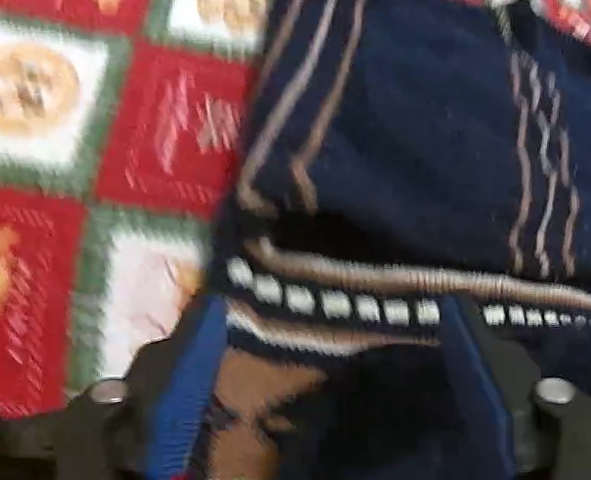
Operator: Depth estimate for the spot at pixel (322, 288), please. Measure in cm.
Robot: Depth: 17.9 cm.
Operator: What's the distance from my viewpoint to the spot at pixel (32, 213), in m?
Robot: The camera is 0.160 m from the spot at pixel (32, 213).
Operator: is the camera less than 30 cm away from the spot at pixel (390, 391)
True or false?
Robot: True
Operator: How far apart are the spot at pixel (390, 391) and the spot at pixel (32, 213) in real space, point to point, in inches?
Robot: Estimated: 5.9 in.
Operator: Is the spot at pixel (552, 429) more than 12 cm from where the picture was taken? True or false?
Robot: False
